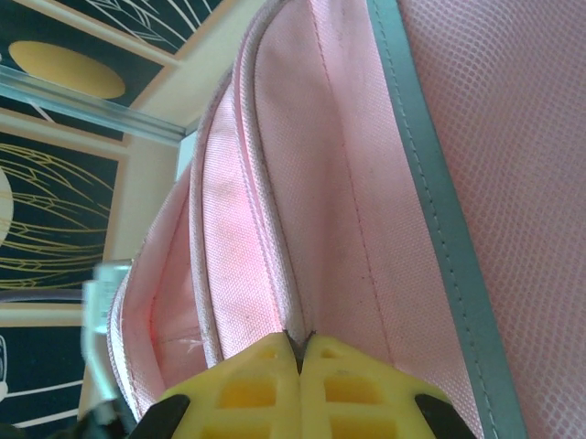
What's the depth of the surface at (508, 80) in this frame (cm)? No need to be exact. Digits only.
10
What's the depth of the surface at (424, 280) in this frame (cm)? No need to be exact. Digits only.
10
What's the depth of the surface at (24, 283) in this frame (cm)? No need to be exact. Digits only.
66
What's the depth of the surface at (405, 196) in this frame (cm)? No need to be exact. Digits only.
10
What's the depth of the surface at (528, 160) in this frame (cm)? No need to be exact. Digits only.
10
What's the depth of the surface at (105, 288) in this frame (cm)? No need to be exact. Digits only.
21
